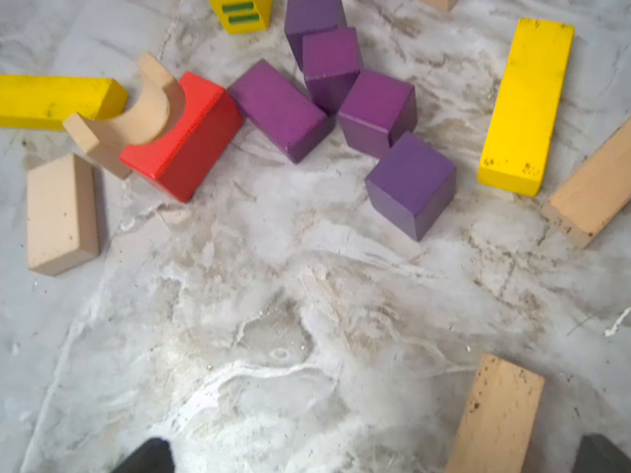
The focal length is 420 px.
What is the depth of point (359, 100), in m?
0.204
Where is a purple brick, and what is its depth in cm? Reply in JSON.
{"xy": [295, 124], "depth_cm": 22.1}
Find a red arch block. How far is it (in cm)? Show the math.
Pixel: (175, 161)
Edges: (151, 182), (221, 87)
Size in the image = √((221 - 151)² + (182 - 87)²) = 118 px
Physical size ≈ 5.8 cm
Distance = focal length · physical size / size in the image = 420 · 5.8 / 118 = 20.6 cm
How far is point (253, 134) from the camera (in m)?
0.242
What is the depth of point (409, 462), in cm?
16.9
